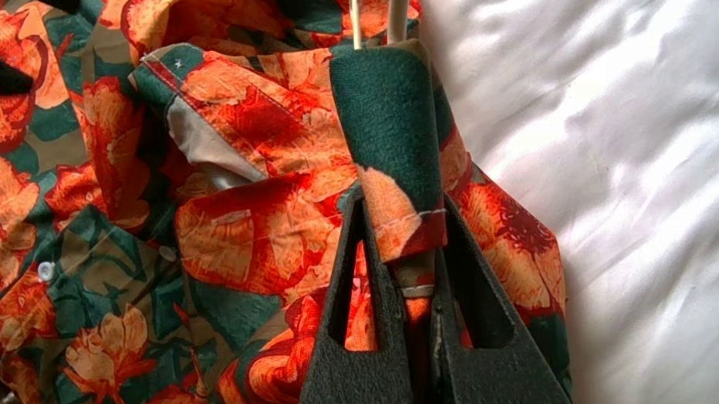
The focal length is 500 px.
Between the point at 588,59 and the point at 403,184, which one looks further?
the point at 588,59

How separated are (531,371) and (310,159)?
17.2 cm

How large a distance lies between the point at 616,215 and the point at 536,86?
0.088 metres

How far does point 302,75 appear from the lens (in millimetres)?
291

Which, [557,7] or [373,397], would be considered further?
[557,7]

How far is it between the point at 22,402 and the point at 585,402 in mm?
373

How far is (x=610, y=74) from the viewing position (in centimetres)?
29.1

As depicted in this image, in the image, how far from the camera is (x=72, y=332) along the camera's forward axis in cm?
31.5

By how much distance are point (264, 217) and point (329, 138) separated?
0.184 ft

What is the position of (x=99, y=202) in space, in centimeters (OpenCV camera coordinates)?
(-16.7, 0.0, 31.7)

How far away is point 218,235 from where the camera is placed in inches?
8.69

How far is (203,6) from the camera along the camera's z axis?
27.8 centimetres

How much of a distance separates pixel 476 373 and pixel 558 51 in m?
0.268

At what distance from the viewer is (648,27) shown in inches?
11.44

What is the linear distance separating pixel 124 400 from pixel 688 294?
33.6 cm

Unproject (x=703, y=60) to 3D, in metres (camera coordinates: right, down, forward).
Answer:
(0.195, -0.081, 0.283)

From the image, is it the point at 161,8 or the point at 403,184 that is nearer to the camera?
the point at 403,184

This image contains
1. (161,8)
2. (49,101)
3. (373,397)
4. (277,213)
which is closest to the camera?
(373,397)

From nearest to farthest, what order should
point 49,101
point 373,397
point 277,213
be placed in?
point 373,397, point 277,213, point 49,101

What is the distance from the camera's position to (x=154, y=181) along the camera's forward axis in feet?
1.006

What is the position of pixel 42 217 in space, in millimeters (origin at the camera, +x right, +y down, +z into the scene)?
(-209, 10, 325)

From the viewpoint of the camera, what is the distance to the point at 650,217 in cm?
27.6

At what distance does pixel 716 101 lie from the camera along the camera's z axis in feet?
0.913
